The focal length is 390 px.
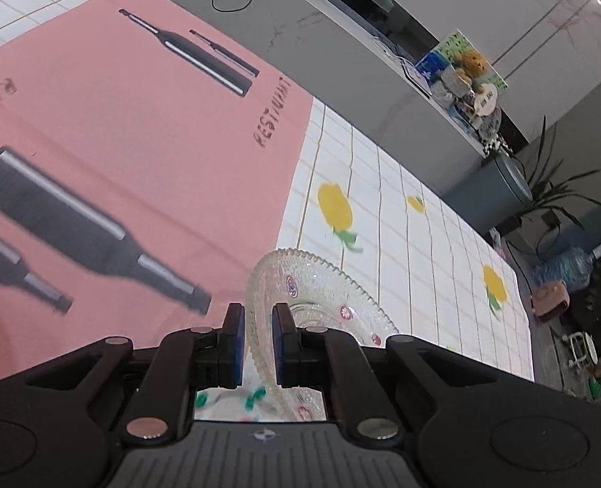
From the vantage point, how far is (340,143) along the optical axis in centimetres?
47.2

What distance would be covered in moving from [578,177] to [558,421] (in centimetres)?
208.2

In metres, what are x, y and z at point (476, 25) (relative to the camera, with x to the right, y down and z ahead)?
(0.776, -0.909, 1.367)

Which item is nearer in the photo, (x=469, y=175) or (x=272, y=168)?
(x=272, y=168)

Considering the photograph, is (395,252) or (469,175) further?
(469,175)

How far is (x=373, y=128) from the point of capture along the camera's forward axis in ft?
5.027

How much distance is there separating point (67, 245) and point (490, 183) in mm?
1567

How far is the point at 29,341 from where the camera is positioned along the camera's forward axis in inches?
6.29

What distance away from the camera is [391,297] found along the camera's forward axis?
1.242 ft

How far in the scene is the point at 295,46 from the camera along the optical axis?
1.320 m

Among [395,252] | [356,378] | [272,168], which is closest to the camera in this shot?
[356,378]

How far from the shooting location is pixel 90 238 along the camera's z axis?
0.212 meters

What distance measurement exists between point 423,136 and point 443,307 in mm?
1258

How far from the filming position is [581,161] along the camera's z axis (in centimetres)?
170.8

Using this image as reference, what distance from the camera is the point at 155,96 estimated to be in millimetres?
308

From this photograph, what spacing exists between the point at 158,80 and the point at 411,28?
1504mm

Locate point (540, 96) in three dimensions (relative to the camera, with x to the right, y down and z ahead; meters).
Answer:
(1.175, -0.680, 1.537)

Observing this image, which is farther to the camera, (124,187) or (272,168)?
(272,168)

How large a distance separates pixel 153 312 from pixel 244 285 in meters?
0.072

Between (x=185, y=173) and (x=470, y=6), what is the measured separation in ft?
5.256

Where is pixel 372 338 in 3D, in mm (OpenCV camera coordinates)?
(40, 52, 209)

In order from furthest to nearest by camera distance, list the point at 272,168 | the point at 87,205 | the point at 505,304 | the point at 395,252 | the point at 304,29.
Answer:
1. the point at 304,29
2. the point at 505,304
3. the point at 395,252
4. the point at 272,168
5. the point at 87,205

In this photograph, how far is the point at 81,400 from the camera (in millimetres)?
62
